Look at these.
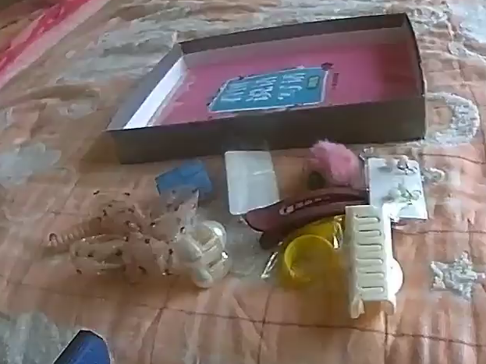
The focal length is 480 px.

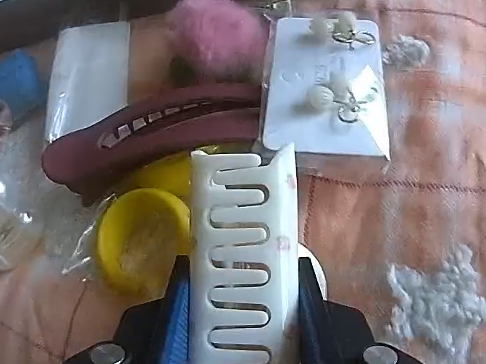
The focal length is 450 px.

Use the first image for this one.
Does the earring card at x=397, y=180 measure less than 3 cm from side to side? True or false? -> false
